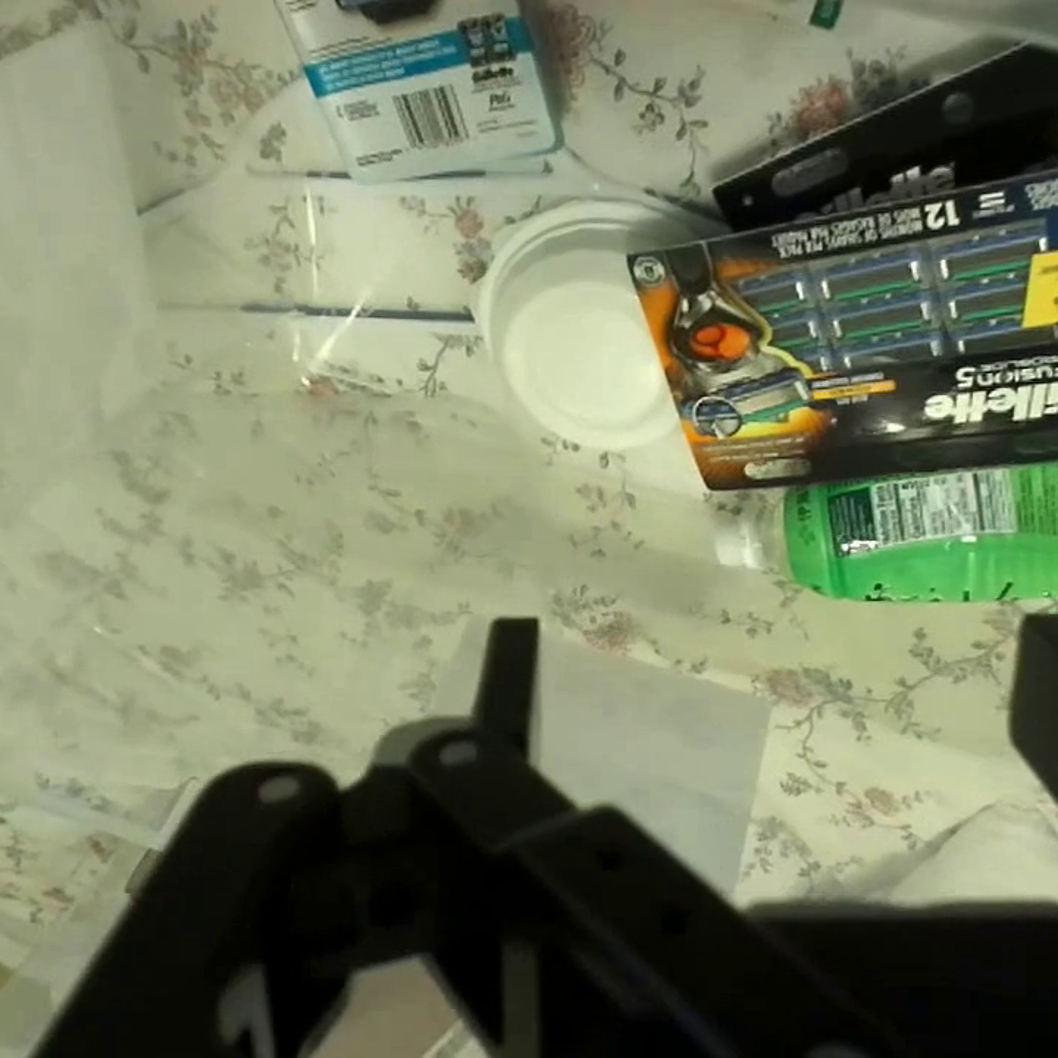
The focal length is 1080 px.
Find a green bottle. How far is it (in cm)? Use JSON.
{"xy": [976, 531], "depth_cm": 47.9}
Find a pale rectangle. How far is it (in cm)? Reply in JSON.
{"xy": [654, 764], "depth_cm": 53.0}
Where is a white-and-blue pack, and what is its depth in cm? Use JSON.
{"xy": [432, 90], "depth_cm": 43.6}
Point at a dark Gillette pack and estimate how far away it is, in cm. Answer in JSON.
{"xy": [902, 354], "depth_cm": 44.4}
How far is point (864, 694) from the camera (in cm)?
64.5
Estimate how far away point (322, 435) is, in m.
0.645
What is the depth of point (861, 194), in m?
0.426
